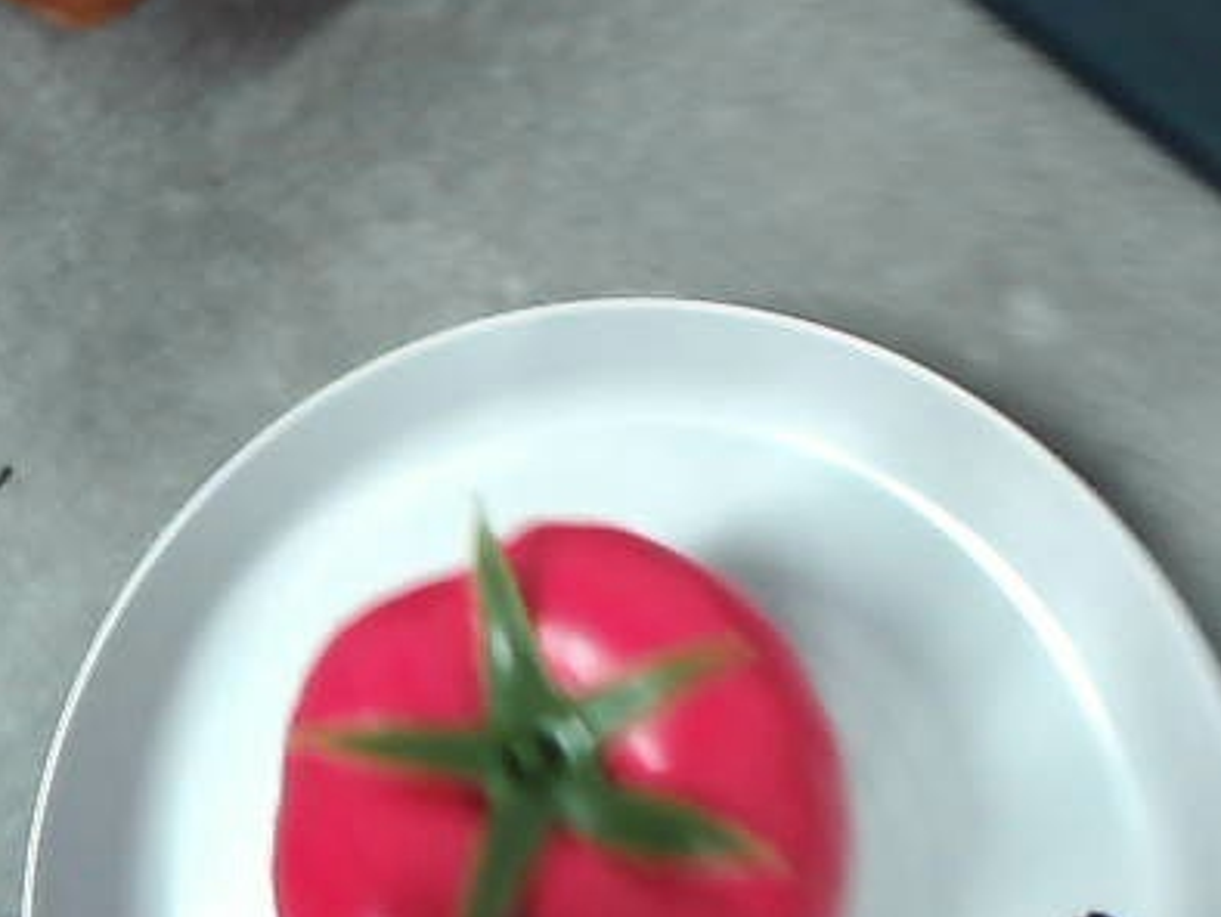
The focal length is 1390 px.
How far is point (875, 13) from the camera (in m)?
0.245
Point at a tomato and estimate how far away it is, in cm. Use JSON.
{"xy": [565, 831], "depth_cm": 16.7}
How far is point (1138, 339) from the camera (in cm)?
22.3
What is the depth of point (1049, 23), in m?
0.230
